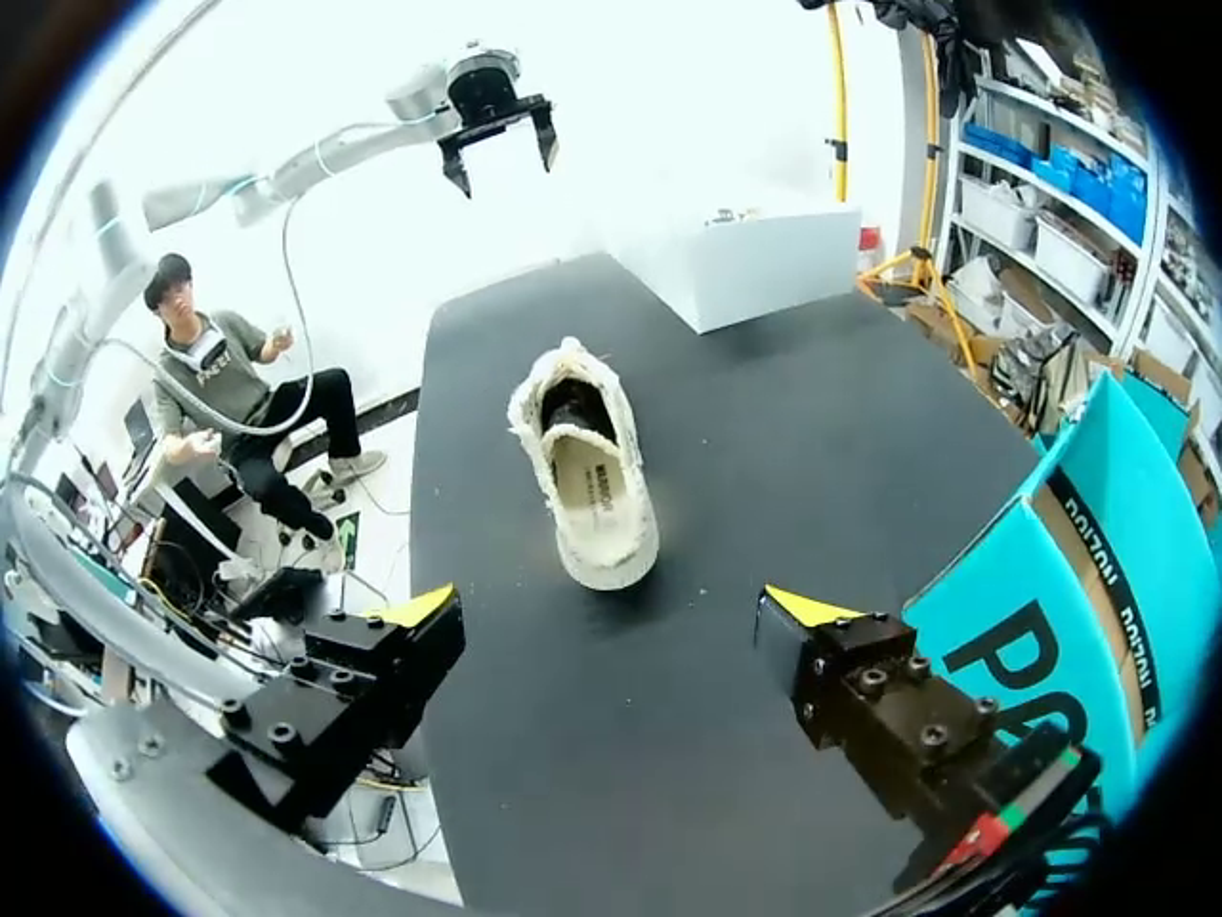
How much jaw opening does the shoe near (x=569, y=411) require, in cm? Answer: 7.9 centimeters.
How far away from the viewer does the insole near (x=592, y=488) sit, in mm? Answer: 325 millimeters.
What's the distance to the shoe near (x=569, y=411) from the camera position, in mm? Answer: 333 millimeters.
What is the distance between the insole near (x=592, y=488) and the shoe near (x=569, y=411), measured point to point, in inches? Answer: 2.6 inches.
